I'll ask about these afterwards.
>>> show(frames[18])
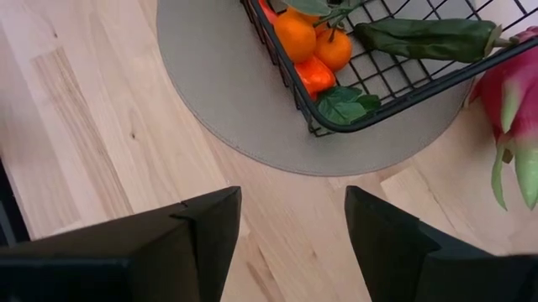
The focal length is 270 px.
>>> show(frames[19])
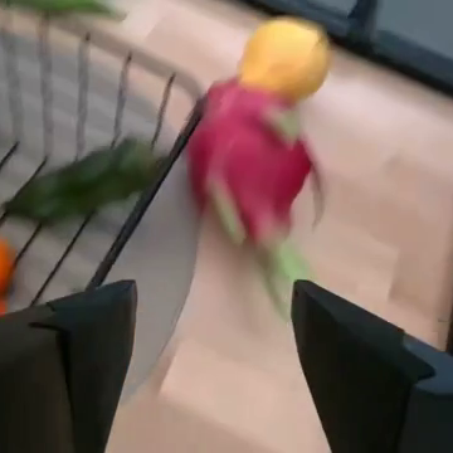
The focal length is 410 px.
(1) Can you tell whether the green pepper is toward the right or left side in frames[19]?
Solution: left
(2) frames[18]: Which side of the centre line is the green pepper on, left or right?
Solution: right
